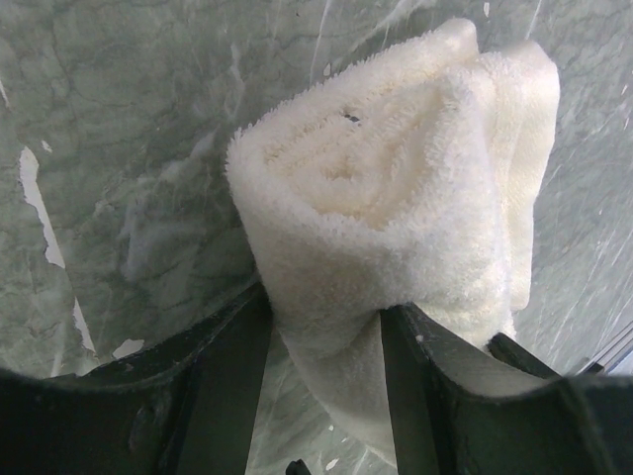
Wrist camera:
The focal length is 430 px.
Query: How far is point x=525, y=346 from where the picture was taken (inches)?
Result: 12.8
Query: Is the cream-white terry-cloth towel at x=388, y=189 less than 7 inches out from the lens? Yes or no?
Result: Yes.
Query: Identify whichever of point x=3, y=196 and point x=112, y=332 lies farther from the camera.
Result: point x=112, y=332
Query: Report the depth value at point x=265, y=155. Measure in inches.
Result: 4.7
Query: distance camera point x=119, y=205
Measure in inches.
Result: 4.5
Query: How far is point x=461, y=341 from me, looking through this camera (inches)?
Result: 3.6
